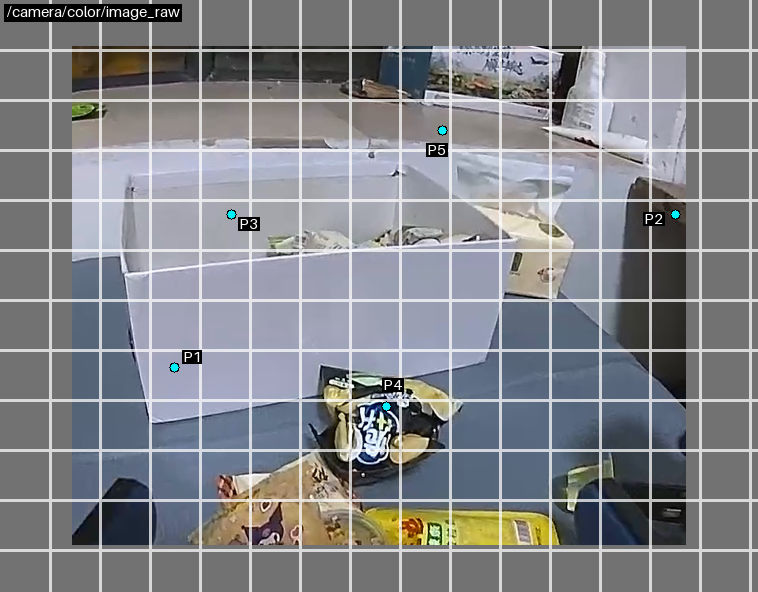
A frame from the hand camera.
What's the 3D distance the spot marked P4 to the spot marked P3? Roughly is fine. 27 cm
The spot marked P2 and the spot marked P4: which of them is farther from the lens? The spot marked P2
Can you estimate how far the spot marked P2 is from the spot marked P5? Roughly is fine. 37 cm
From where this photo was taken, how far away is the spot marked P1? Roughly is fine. 31 cm
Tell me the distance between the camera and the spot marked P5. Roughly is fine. 69 cm
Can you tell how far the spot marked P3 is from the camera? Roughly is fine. 47 cm
